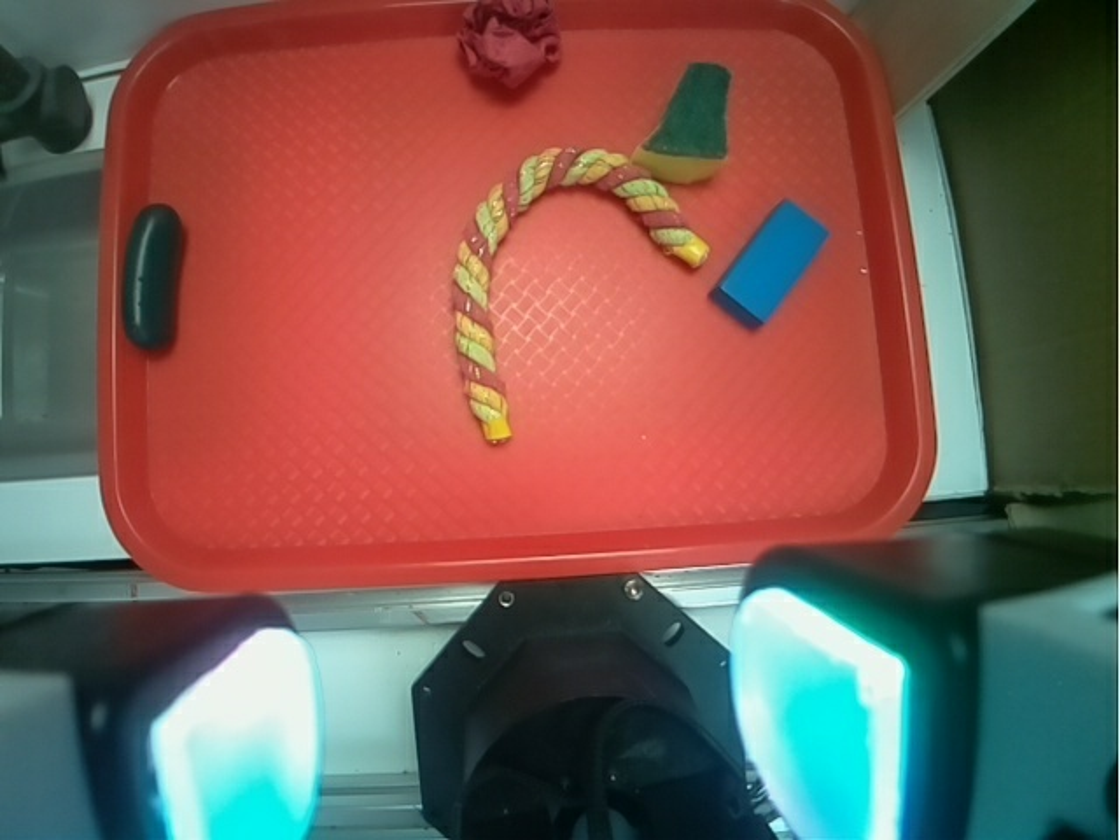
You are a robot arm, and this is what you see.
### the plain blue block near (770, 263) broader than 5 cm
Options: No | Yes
No

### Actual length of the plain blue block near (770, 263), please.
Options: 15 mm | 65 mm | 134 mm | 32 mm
65 mm

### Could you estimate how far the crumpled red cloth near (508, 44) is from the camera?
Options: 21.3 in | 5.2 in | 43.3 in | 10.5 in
10.5 in

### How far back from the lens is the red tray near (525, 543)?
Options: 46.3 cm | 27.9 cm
27.9 cm

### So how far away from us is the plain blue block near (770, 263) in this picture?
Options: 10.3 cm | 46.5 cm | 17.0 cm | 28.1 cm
28.1 cm

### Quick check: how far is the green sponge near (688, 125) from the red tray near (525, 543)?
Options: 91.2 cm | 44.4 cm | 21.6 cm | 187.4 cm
21.6 cm

